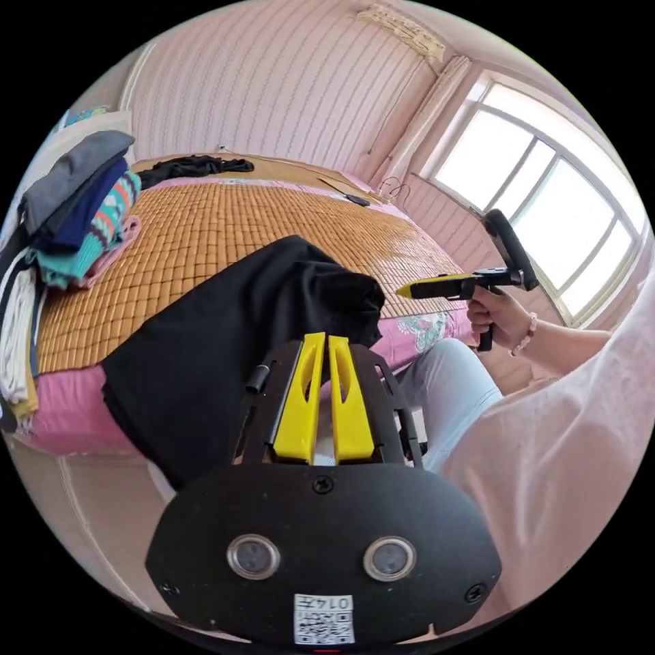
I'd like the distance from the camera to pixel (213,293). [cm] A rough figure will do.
33 cm

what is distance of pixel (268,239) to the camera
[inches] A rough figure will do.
21 in

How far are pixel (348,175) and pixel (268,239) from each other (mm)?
2156 mm

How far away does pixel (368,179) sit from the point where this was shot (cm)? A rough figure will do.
205 cm

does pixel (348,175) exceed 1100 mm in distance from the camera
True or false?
true

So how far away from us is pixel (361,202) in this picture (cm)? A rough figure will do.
115 cm

